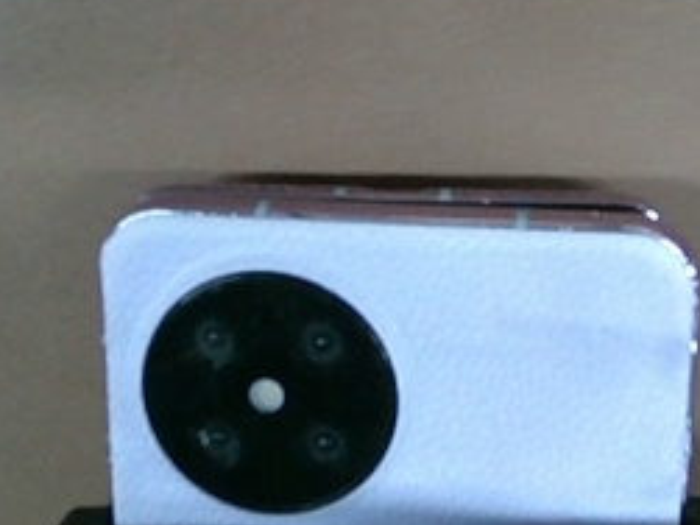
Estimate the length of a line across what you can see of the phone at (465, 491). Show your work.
Actual size ~ 7.0 cm
Edge pixels: (115, 491), (684, 491)
Size in pixels = 684 - 115 = 569 px
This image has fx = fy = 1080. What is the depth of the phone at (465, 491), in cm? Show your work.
Distance = focal length * actual size / size in pixels = 1080 * 7.0 / 569 = 13.3 cm
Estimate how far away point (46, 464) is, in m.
0.157
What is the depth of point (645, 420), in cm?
12.8
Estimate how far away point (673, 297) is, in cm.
12.4
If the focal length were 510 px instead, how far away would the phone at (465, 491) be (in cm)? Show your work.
Distance = focal length * actual size / size in pixels = 510 * 7.0 / 569 = 6.3 cm
